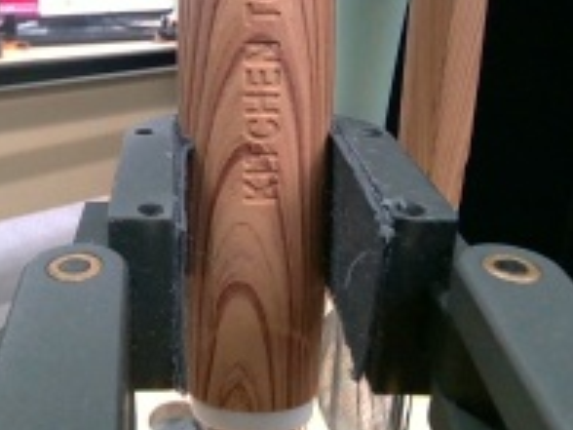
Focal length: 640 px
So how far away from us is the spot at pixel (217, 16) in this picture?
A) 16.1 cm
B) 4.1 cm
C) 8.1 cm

C) 8.1 cm

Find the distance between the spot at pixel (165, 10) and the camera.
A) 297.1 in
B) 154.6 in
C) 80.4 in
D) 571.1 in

C) 80.4 in

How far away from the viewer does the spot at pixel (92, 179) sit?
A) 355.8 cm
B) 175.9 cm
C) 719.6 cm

B) 175.9 cm

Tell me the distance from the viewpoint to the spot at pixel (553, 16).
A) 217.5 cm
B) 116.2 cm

B) 116.2 cm

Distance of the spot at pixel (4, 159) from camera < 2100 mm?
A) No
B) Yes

B) Yes

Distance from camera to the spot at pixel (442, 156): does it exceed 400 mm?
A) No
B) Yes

A) No

